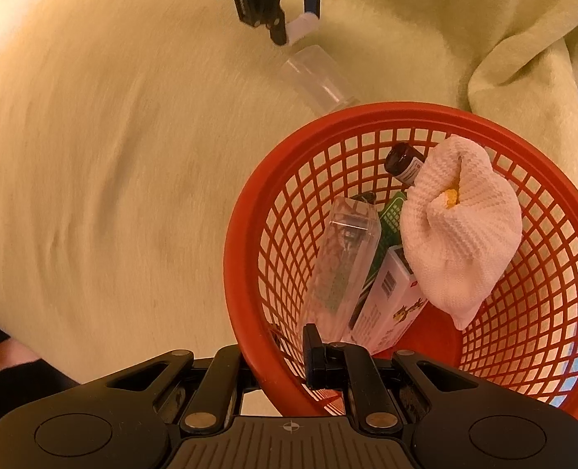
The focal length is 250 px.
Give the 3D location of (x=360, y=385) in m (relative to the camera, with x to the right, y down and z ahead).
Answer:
(0.020, 0.041, 0.062)

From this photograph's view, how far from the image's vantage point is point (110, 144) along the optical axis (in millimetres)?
263

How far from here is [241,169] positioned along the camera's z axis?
0.251m

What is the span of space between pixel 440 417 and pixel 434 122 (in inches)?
6.49

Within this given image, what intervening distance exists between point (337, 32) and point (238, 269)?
13.14 inches

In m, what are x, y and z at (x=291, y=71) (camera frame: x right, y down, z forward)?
(0.003, -0.188, 0.263)

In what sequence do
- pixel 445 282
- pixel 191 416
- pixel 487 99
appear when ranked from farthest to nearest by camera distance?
pixel 487 99 → pixel 445 282 → pixel 191 416

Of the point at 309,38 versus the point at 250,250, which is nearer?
the point at 250,250

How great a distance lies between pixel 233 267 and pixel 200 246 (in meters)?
0.160

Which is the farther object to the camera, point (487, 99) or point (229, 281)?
point (487, 99)

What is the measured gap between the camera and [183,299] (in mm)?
241

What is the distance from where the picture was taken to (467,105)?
0.255 metres

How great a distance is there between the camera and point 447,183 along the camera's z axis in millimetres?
125

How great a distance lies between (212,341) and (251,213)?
185 millimetres

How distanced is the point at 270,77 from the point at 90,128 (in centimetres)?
24.6

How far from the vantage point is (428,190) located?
0.127 m

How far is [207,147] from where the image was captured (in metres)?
0.255

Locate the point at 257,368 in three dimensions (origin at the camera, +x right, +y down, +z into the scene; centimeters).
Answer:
(-1.1, 4.4, 7.9)

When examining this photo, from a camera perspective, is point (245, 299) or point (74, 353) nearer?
point (245, 299)

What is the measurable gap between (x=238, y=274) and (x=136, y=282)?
209 millimetres

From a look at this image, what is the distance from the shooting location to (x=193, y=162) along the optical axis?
9.98 inches

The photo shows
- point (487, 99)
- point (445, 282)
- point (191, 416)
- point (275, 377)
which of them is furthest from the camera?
point (487, 99)

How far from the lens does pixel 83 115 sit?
0.845 feet
